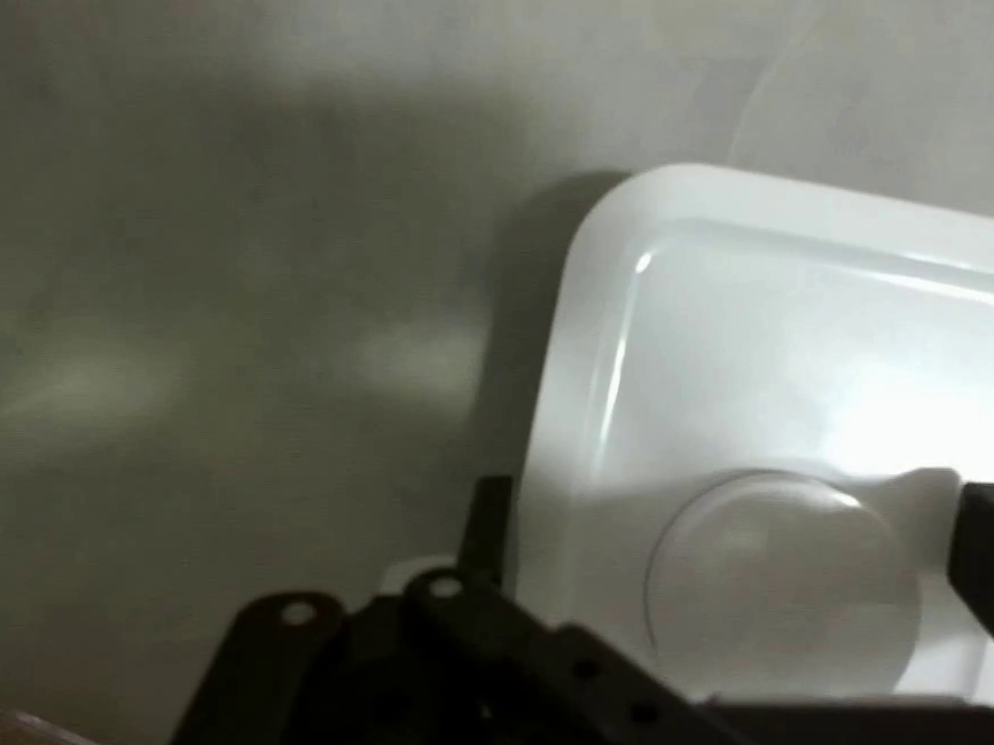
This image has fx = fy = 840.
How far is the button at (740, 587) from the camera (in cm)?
16.6
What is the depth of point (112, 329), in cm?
19.0
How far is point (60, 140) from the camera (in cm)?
18.5
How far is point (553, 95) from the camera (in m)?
0.188
